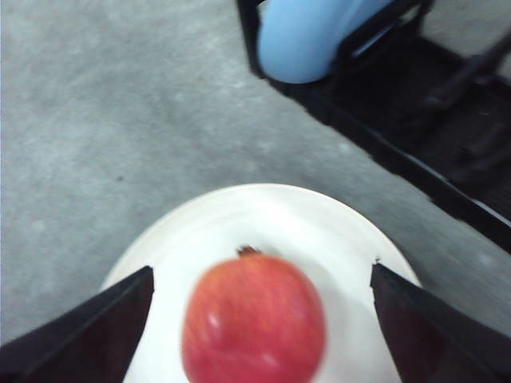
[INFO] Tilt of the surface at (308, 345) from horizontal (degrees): 55 deg
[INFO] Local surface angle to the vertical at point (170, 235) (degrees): 40 deg
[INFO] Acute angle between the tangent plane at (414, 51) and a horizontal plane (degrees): 15 deg
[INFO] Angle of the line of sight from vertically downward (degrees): 28 deg
